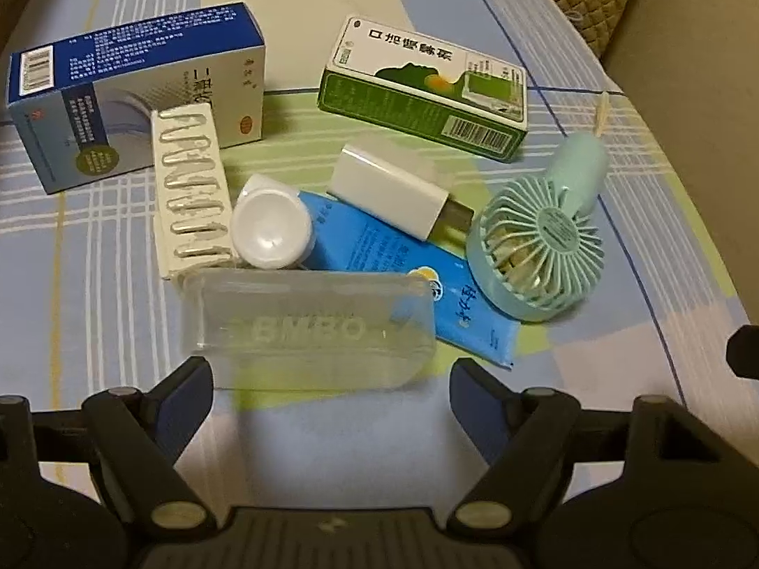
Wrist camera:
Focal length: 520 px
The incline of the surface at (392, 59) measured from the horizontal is 1 degree.
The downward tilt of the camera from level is 61 degrees.
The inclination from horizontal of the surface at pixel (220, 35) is 1 degree.
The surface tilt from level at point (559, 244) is 10 degrees.
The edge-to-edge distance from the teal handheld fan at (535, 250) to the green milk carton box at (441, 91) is 18 mm.
